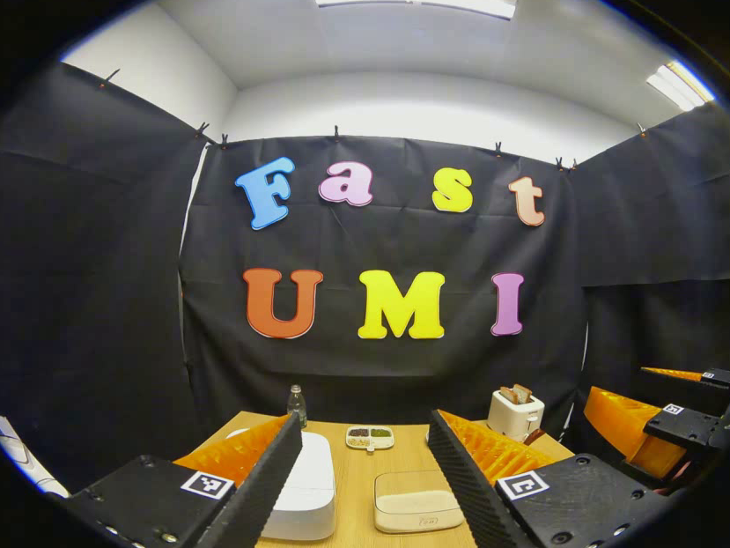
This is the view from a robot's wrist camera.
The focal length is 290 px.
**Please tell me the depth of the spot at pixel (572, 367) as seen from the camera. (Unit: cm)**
95.5 cm.

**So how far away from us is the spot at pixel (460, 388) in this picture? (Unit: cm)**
99.8 cm.

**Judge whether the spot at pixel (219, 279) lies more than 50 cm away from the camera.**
Yes.

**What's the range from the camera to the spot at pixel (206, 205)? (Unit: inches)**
41.7 in.

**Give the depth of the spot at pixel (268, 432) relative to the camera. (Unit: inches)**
4.3 in.

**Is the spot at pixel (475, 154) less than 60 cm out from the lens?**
No.

